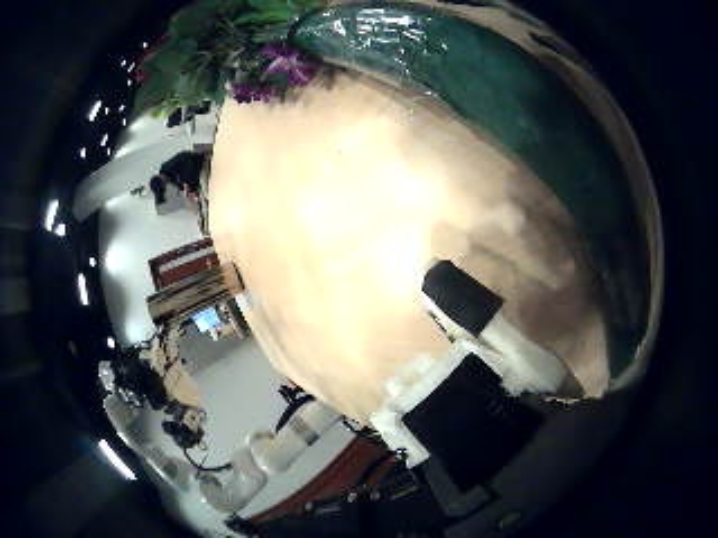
In this picture, how far from the camera is the surface at x=247, y=290? Answer in centimeters.
42.4 cm

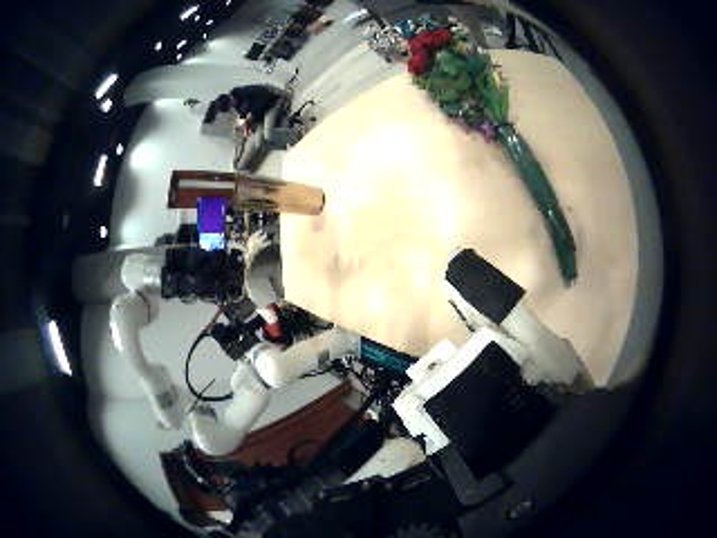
In this picture, how far from the camera is the surface at x=269, y=124? Answer in centimeters.
153.7 cm

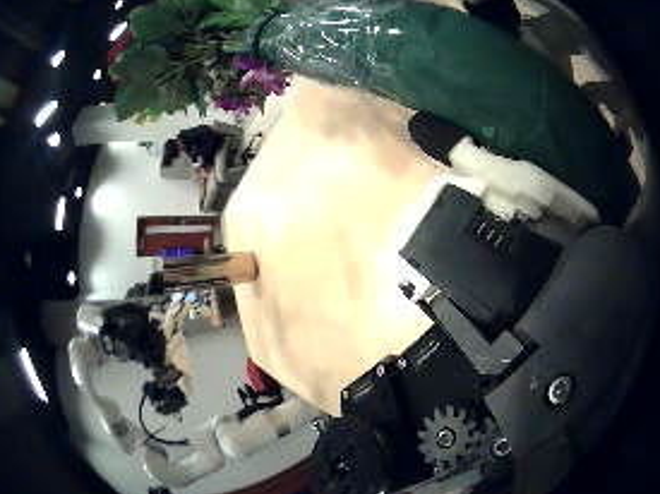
In this picture, how far from the camera is the surface at x=306, y=336? Answer in centimeters.
44.3 cm

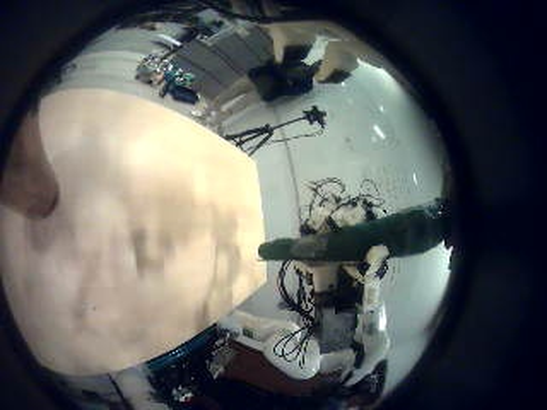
In this picture, how far from the camera is the surface at x=156, y=294? Answer in centimeters.
23.9 cm

